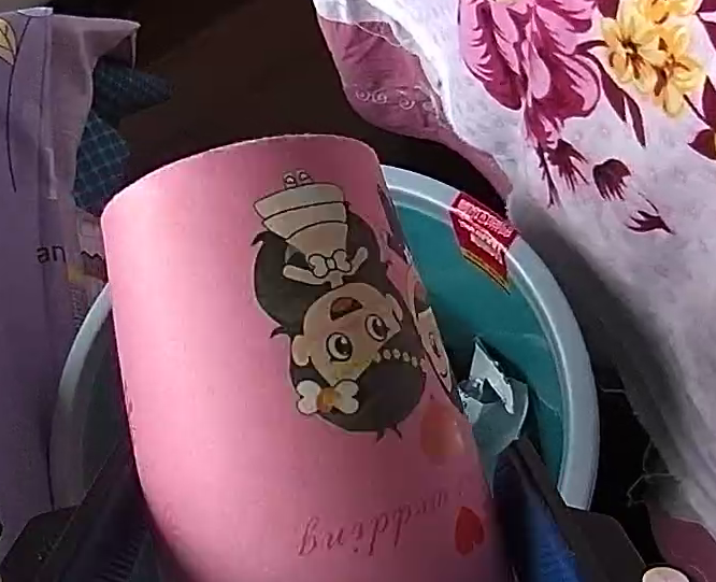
Guess how far the pink paper cup at (302, 412) is from the lens. (Unit: m) Answer: about 0.091 m
For this photo, is the spot at pixel (287, 112) or the spot at pixel (370, 459) closer to the camera? Answer: the spot at pixel (370, 459)
Identify the one closer to the camera: the spot at pixel (517, 249) or the spot at pixel (134, 313). Answer: the spot at pixel (134, 313)
Please tell me the depth of the spot at pixel (149, 46) as seen from the camera. (Unit: m) Answer: about 1.076 m
